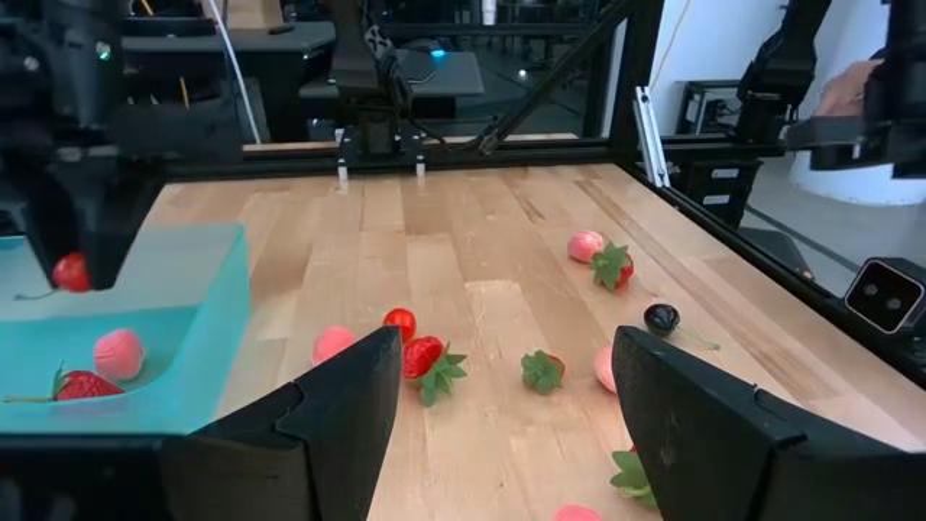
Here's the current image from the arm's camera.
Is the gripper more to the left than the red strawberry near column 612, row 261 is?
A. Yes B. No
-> A
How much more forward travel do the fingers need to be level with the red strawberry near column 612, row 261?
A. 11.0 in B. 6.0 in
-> A
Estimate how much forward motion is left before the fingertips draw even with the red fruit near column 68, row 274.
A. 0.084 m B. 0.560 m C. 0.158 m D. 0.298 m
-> C
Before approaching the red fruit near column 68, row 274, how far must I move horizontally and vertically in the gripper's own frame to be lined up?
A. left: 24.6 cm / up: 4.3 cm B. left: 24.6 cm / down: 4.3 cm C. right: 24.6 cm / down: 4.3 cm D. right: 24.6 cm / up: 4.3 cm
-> B
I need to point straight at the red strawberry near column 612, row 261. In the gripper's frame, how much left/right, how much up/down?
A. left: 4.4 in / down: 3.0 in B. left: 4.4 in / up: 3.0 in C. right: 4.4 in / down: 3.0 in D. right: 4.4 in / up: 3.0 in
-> C
